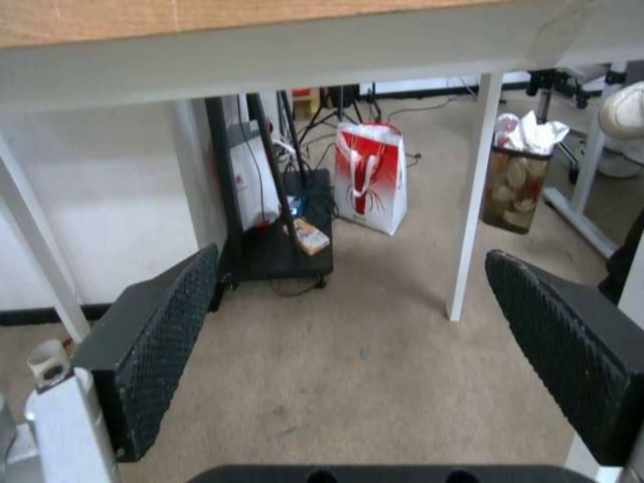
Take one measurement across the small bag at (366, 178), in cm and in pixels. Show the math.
Physical span ~ 29.8 cm
Opposite edges: (335, 177), (406, 180)
Apparent span = sqrt((406 - 335)**2 + (180 - 177)**2) = 71 px
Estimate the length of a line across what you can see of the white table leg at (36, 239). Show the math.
Physical span ~ 8.4 cm
Opposite edges: (26, 244), (51, 232)
Apparent span = sqrt((51 - 26)**2 + (244 - 232)**2) = 28 px
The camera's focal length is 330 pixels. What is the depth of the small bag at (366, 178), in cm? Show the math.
Distance = focal length * physical span / apparent span = 330 * 29.8 / 71 = 138.5 cm
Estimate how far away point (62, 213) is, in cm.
96.8
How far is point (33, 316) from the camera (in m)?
1.104
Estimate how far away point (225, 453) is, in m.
0.783
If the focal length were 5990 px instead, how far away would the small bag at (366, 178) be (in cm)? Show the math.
Distance = focal length * physical span / apparent span = 5990 * 29.8 / 71 = 2514.1 cm
